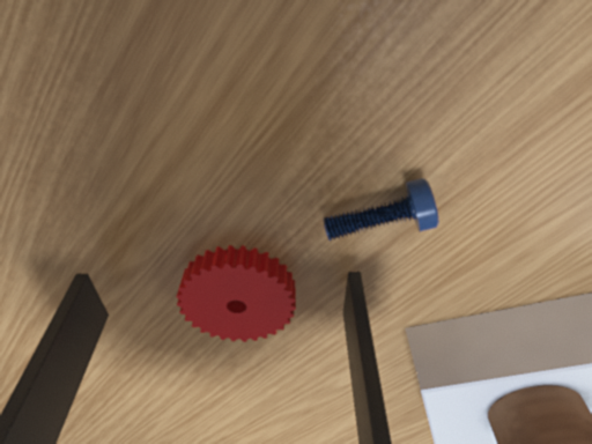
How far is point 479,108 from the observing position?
0.350ft

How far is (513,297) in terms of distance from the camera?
154 mm

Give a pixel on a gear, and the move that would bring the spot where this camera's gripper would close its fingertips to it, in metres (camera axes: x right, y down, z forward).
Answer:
[237,282], offset (0.006, -0.004, -0.006)

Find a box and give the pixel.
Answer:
[498, 362]

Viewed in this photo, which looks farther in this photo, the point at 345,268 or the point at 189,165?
the point at 345,268

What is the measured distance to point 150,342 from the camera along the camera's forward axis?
0.173 m

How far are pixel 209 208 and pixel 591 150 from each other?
0.114m

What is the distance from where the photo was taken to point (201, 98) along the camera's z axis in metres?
0.105

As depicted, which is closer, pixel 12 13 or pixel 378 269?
pixel 12 13

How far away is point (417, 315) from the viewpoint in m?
0.161

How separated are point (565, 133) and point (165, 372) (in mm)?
184

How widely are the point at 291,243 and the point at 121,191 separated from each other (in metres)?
0.057

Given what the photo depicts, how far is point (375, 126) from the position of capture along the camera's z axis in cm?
11.0

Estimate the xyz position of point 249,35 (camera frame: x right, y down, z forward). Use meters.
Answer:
(-0.011, -0.045, 0.095)

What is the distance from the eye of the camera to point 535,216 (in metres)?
0.129

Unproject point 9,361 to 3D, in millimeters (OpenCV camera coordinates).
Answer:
(-131, 64, 182)

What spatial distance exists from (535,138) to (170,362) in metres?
0.168

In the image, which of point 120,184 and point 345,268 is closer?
point 120,184

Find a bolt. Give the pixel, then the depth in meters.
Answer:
(408, 207), 0.115 meters

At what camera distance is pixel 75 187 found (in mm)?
123
